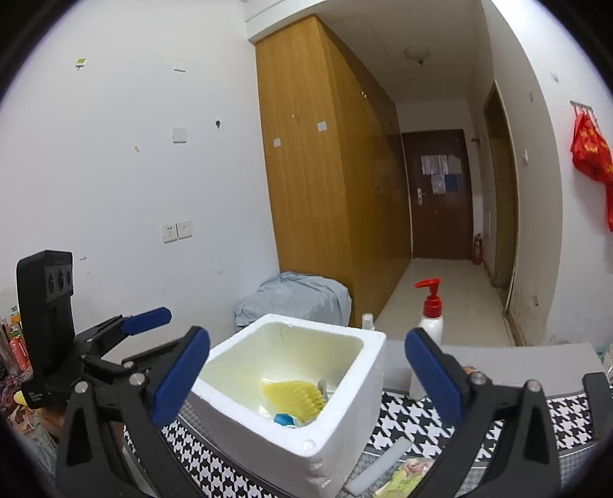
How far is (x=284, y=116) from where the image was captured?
139.5 cm

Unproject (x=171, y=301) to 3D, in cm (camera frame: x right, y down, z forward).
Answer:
(-70.0, 21.0, 105.9)

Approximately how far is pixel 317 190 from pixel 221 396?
4.553 feet

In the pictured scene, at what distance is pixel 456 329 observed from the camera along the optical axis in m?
1.576

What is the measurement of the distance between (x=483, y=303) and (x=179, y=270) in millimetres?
2541

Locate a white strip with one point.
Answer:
(379, 463)

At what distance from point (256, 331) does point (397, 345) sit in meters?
0.320

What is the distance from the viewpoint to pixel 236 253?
1423 mm

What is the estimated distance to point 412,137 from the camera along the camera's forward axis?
3046mm

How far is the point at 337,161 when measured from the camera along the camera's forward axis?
1309mm

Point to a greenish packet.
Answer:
(402, 478)

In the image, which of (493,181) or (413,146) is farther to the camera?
(413,146)

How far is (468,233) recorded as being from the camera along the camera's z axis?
298.4 centimetres

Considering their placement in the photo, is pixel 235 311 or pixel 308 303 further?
pixel 235 311

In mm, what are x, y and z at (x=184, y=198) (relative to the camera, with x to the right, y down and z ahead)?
(-652, -333, 1096)

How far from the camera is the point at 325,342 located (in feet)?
0.923

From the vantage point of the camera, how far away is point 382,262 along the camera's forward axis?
2.047 metres

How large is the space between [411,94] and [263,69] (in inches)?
95.42

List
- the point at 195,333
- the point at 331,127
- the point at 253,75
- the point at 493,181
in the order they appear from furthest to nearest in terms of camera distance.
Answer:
the point at 493,181 > the point at 253,75 > the point at 331,127 > the point at 195,333
